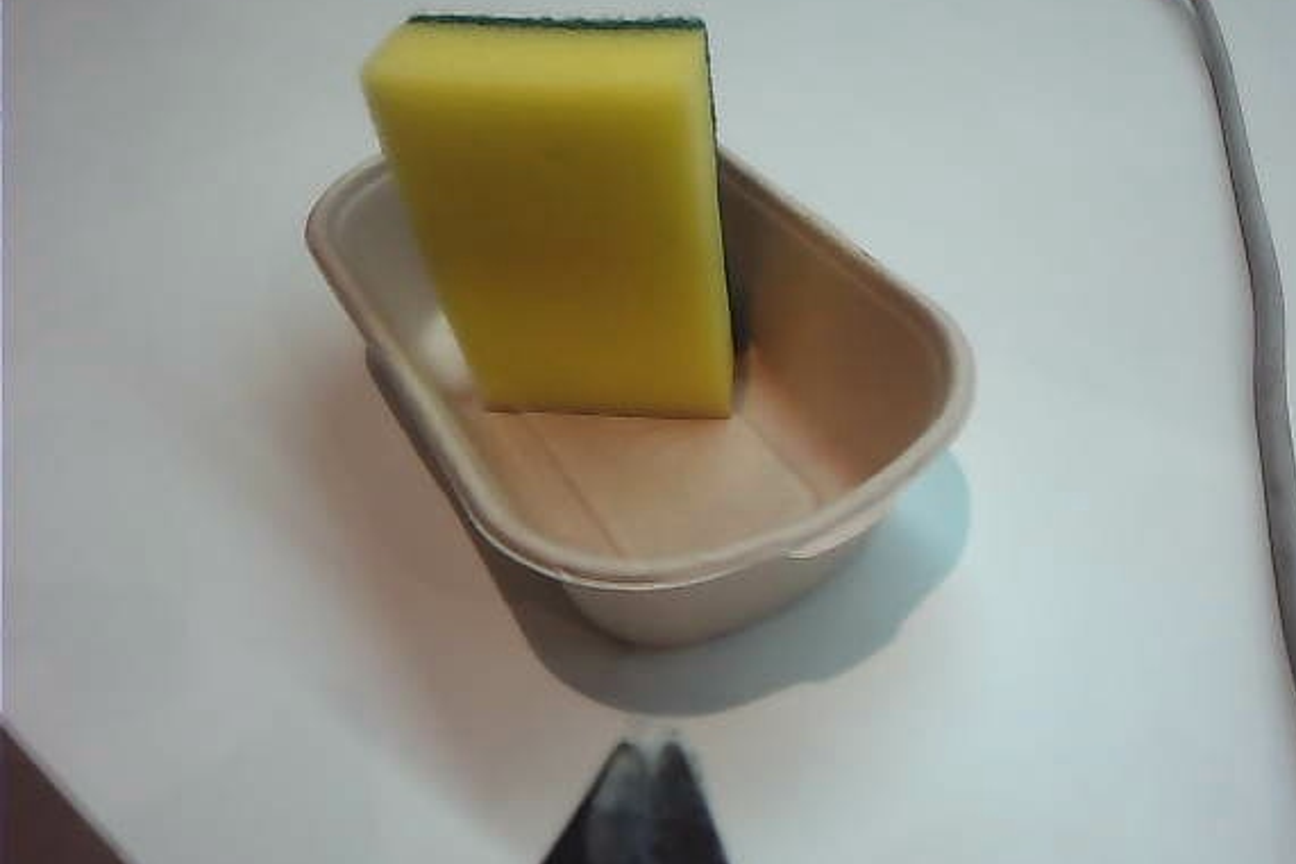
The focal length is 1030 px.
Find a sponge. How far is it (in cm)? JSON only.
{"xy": [548, 144], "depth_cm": 22.0}
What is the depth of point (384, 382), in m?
0.301
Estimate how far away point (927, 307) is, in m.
0.232
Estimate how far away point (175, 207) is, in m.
0.381
